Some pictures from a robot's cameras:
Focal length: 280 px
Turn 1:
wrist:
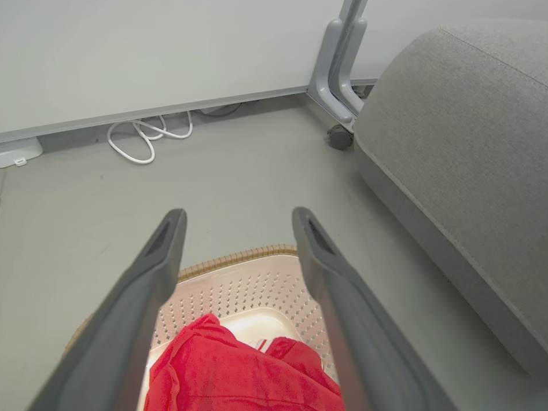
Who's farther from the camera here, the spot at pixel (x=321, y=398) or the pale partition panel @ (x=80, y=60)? pale partition panel @ (x=80, y=60)
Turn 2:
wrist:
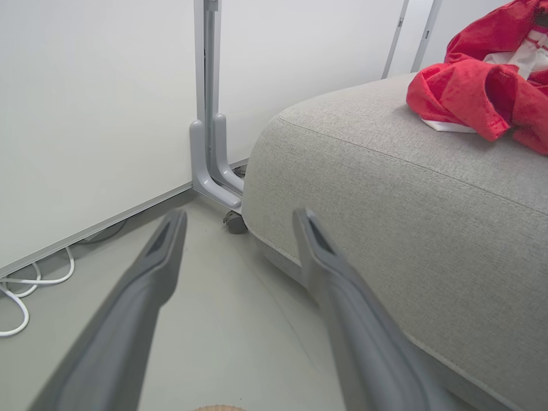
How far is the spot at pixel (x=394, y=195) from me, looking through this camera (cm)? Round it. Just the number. 35
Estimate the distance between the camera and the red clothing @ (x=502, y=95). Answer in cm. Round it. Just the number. 32
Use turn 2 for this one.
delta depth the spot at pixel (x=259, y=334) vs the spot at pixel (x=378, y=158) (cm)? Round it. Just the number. 15
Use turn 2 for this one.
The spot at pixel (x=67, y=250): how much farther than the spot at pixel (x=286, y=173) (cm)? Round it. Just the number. 15
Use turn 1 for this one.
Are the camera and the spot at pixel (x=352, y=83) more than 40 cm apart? yes
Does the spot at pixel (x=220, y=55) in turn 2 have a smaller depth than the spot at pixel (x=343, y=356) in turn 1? no
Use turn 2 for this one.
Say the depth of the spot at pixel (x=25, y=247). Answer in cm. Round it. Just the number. 46
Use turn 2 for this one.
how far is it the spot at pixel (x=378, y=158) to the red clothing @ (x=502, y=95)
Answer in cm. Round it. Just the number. 15
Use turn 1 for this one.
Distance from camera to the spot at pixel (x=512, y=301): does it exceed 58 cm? no
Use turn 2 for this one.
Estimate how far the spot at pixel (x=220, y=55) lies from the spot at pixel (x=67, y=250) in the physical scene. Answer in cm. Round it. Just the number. 56
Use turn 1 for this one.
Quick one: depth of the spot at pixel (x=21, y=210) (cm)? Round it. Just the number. 46
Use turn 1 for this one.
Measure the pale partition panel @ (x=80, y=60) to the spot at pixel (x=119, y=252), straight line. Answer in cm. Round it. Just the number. 34
